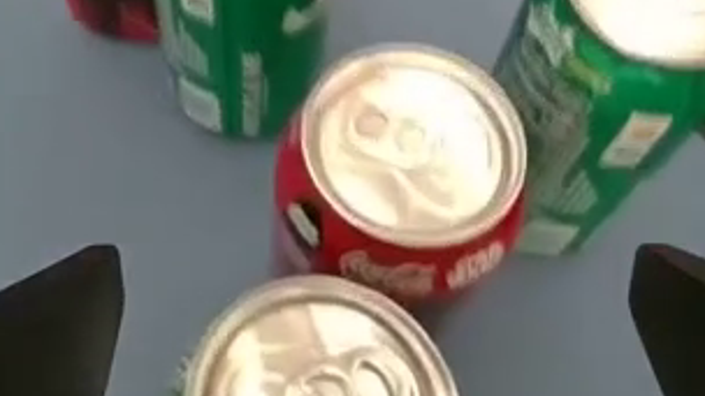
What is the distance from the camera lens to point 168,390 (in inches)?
10.41

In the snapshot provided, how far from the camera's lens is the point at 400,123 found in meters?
0.18

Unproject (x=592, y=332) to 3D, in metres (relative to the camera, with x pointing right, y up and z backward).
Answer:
(0.091, -0.051, -0.296)

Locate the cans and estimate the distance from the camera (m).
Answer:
(406,200), 0.175 m

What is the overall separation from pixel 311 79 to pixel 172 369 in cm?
12.3

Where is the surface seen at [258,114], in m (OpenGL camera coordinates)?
(-0.038, 0.034, -0.297)

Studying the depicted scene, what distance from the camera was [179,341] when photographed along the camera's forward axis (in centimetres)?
27.2

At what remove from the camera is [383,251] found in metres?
0.17

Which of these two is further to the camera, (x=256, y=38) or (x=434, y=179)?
(x=256, y=38)

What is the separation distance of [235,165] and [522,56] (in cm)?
13.0

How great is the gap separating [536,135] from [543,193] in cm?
2.7

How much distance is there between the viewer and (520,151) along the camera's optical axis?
0.18 metres

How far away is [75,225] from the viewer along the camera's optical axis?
0.937 feet

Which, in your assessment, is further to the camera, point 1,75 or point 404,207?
point 1,75

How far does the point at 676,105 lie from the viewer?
0.700 ft

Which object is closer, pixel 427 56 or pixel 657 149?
pixel 427 56

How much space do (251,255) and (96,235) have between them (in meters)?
0.06

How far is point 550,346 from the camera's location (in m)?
0.29
